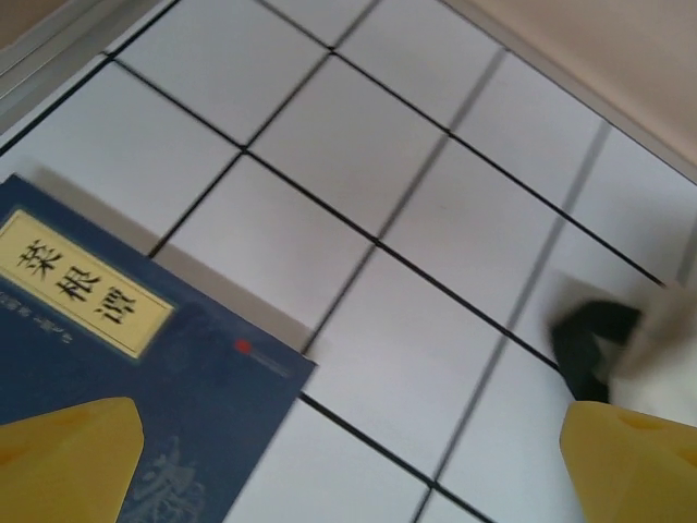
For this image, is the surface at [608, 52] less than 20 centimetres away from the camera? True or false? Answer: false
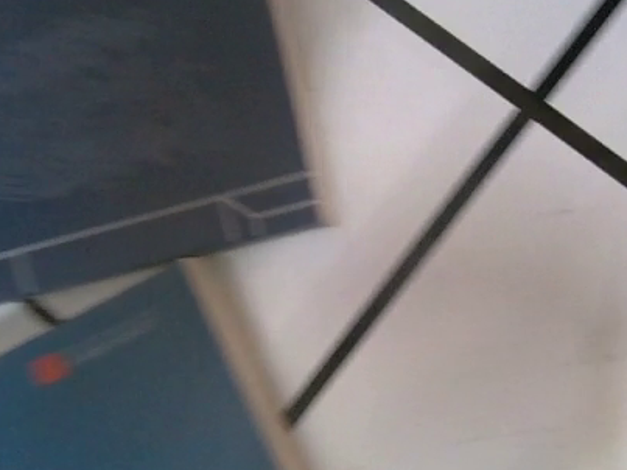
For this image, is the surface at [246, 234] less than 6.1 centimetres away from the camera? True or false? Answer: false
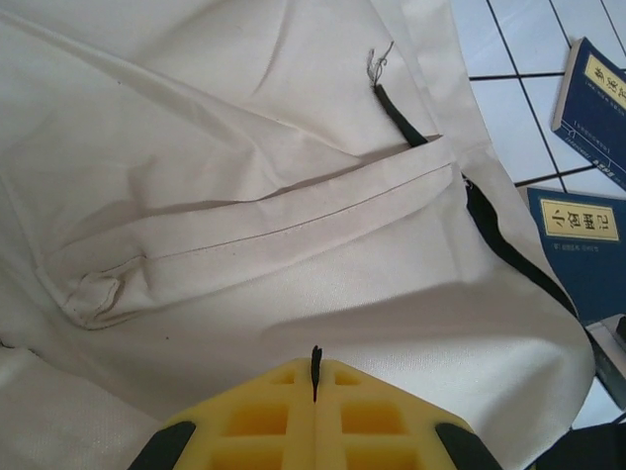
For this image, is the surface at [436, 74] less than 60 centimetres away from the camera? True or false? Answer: true
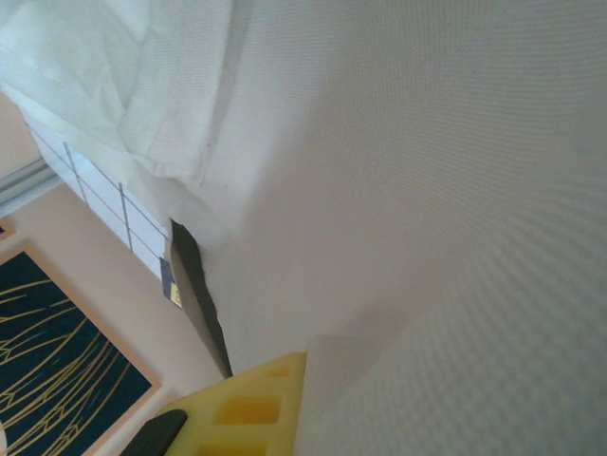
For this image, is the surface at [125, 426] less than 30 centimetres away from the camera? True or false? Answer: false
